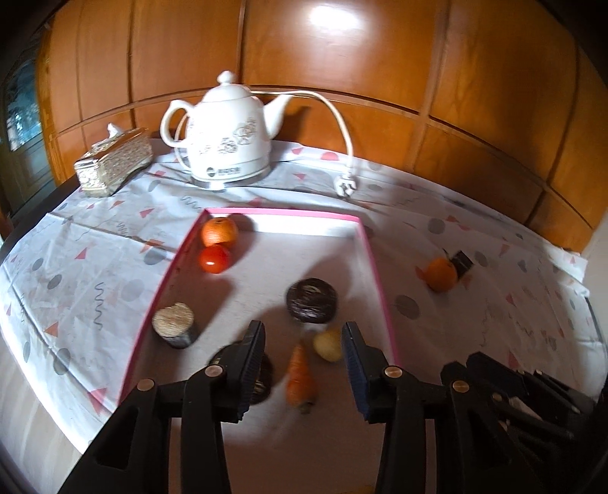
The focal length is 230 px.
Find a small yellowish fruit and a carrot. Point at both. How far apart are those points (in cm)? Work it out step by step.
Small yellowish fruit: pixel (328, 345), depth ≈ 16.1 cm
Carrot: pixel (300, 376), depth ≈ 14.6 cm
Gap in the image plane ≈ 2.7 cm
Depth gap = 16.1 - 14.6 = 1.5 cm
Straight-line distance = √(gap in the image plane² + depth gap²) = √(2.7² + 1.5²) = 3.1 cm
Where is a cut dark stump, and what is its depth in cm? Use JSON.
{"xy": [174, 321], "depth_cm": 15.5}
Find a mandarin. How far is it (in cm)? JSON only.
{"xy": [219, 231], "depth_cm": 22.8}
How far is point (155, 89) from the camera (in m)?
0.391
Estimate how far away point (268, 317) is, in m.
0.196
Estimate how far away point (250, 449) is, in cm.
11.8
